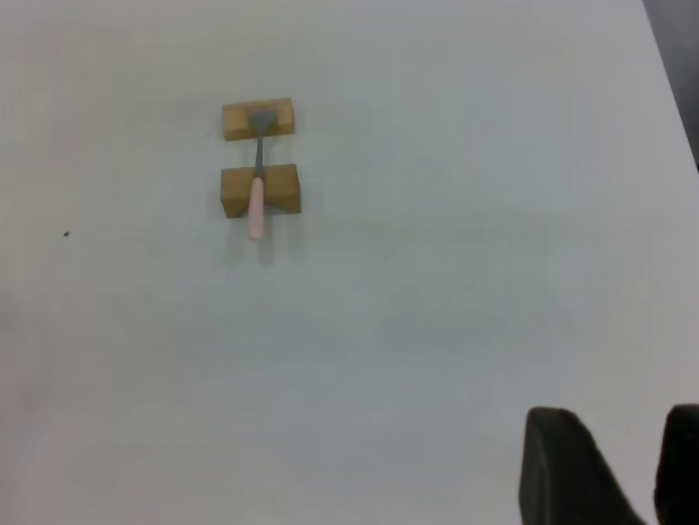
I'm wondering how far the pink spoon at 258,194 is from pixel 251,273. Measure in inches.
2.6 inches.
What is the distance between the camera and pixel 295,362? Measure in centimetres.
52.7 centimetres.
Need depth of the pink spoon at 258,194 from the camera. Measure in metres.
0.569 metres.
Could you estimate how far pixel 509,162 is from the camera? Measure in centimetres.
61.8 centimetres.
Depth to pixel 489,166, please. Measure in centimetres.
61.6 centimetres.
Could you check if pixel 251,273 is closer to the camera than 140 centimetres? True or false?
True.
